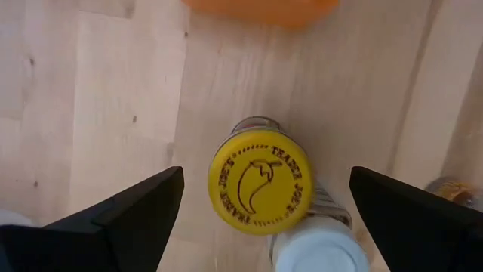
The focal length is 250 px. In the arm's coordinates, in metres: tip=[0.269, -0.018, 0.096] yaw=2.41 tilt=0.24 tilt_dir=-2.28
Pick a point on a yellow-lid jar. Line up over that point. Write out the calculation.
Yellow-lid jar: at (259, 188)
Where the gripper would land: (266, 181)
Error right in the picture ≈ -0.002 m
Error up in the picture ≈ -0.002 m
Picture right, in the arm's axes = (cos(yaw), sin(yaw)) = (cos(2.41), sin(2.41)) = (-0.744, 0.668)
Picture up, in the arm's axes = (-sin(yaw), cos(yaw)) = (-0.668, -0.744)
Move = error right * picture right + error up * picture up = -0.002 * (-0.744, 0.668) + (-0.002) * (-0.668, -0.744) = (0.003, 0.000) m
New position = tip + move = (0.269, -0.018) + (0.003, 0.000) = (0.272, -0.018) m
Distance to move = sqrt(0.003^2 + 0.000^2) = 0.003 m
Already lined up (within 0.02 m)? 0.003 < 0.02, so yes
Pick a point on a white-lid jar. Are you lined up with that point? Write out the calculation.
White-lid jar: at (321, 245)
Where the gripper would land: (266, 181)
Error right in the picture ≈ 0.025 m
Error up in the picture ≈ -0.030 m
Picture right, in the arm's axes = (cos(yaw), sin(yaw)) = (cos(2.41), sin(2.41)) = (-0.744, 0.668)
Picture up, in the arm's axes = (-sin(yaw), cos(yaw)) = (-0.668, -0.744)
Move = error right * picture right + error up * picture up = 0.025 * (-0.744, 0.668) + (-0.030) * (-0.668, -0.744) = (0.001, 0.039) m
New position = tip + move = (0.269, -0.018) + (0.001, 0.039) = (0.270, 0.021) m
Distance to move = sqrt(0.001^2 + 0.039^2) = 0.039 m
Lined up (within 0.02 m)? 0.039 >= 0.02, so no
